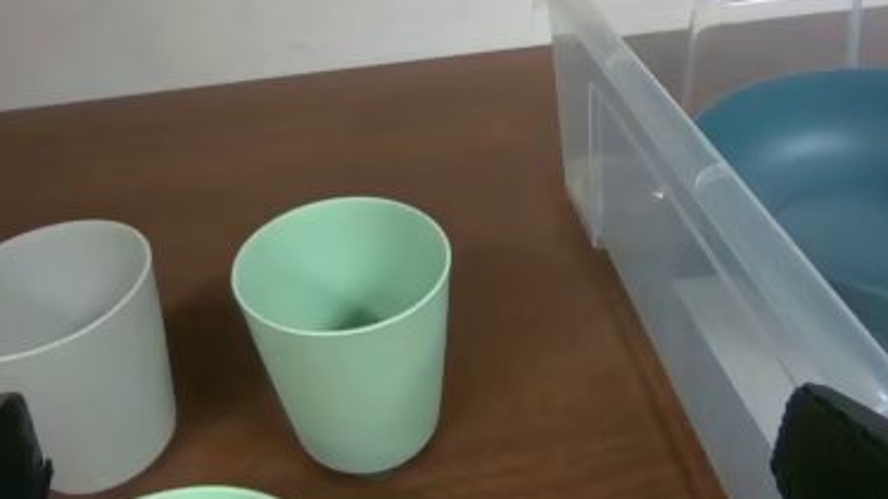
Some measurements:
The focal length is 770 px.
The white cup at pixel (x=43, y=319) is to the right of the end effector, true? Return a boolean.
False

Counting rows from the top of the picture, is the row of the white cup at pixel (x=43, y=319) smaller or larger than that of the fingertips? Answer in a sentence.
The row number is smaller for the white cup at pixel (x=43, y=319).

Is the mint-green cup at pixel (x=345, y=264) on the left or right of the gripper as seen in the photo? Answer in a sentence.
In this image, the mint-green cup at pixel (x=345, y=264) sits on the gripper's left.

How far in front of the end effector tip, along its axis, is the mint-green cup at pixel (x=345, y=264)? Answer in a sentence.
The approach-axis offset between the TCP and the mint-green cup at pixel (x=345, y=264) is 19.3cm.

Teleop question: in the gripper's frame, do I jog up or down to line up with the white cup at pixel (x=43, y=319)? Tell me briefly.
Move down.

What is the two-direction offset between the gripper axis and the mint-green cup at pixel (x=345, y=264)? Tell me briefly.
It's 3.0cm to the left and 10.5cm down.

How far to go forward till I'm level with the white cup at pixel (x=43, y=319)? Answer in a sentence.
Counting only the direction the gripper points, the white cup at pixel (x=43, y=319) is ahead of the jaw tips by 17.9cm.

